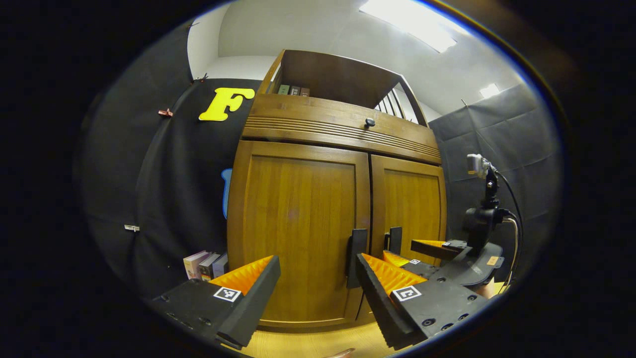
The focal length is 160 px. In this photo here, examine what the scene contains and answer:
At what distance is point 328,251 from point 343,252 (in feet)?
0.107

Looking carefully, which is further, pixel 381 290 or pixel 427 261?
pixel 427 261

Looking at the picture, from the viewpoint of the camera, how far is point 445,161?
98.6 cm

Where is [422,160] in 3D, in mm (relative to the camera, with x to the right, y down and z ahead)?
(301, -67, 374)

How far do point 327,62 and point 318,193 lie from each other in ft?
2.241

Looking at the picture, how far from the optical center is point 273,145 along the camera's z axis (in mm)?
304

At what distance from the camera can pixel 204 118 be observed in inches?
26.54

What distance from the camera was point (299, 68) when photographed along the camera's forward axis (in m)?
0.569

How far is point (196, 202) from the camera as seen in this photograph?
59.3 cm

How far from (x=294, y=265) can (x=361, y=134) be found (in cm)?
35.7

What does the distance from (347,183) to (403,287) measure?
260mm

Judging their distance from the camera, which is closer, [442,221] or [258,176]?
[258,176]

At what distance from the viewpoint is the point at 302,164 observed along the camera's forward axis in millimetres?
310

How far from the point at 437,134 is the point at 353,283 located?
1.477 m

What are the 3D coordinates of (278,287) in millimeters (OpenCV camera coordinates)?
(-76, 244, 247)

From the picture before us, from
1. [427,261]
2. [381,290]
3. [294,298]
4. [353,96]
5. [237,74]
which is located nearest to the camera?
[381,290]

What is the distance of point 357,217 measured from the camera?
30.5 centimetres

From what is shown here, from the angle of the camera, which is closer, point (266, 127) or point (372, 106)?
point (266, 127)

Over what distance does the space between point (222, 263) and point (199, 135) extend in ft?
2.361

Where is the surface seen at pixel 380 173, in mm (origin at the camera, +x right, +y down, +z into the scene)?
(145, -19, 334)

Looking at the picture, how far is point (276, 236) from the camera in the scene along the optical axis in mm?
272

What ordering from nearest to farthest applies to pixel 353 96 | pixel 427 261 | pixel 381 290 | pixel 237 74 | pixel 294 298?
1. pixel 381 290
2. pixel 294 298
3. pixel 427 261
4. pixel 353 96
5. pixel 237 74

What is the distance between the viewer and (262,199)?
282 millimetres
